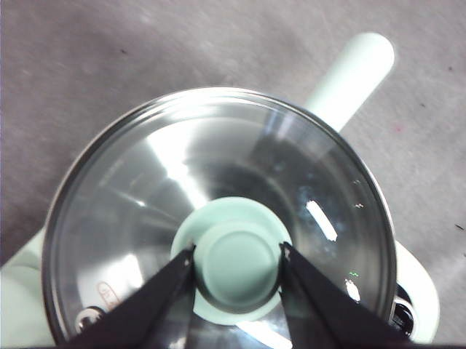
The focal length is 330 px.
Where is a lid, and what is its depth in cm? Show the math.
Location: (191, 148)
Edge pixels: (48, 219), (388, 213)
Span in the image = sqrt((388 - 48)^2 + (219 - 213)^2) = 340 px
Physical span: about 15.2 cm
Depth = focal length * physical span / span in the image = 330 * 15.2 / 340 = 14.8 cm
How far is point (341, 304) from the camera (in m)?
0.080
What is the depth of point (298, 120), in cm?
16.1
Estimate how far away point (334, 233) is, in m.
0.162
